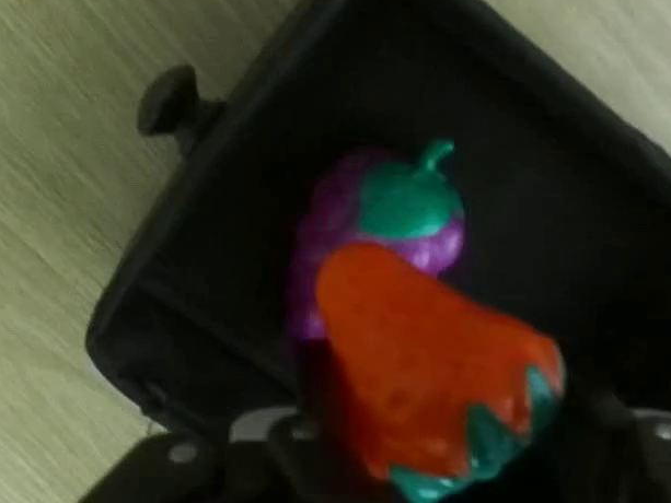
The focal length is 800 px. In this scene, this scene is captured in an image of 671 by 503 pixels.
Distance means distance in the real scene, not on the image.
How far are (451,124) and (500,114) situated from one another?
0.016m

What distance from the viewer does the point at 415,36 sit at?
0.839 ft

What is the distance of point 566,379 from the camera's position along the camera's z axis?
0.487ft

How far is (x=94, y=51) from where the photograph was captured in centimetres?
25.7

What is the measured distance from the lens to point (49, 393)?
0.961ft

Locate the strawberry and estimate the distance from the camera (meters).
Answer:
[418,358], 0.141 meters

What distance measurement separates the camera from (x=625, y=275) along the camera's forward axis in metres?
0.282

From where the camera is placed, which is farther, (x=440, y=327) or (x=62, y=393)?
(x=62, y=393)

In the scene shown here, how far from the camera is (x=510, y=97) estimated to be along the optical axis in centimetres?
26.2

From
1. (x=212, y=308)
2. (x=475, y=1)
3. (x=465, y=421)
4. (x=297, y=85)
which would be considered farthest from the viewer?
(x=212, y=308)

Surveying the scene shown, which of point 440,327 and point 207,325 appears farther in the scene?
point 207,325

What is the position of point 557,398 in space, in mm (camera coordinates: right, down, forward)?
(38, 26, 140)

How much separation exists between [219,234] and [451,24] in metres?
0.101

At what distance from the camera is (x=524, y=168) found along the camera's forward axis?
0.270 metres

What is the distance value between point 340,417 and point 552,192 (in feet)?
0.535

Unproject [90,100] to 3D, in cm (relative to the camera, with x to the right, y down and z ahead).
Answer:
(-8.0, -4.9, 26.2)

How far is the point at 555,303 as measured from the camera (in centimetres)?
28.5

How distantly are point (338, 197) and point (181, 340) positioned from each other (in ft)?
0.247
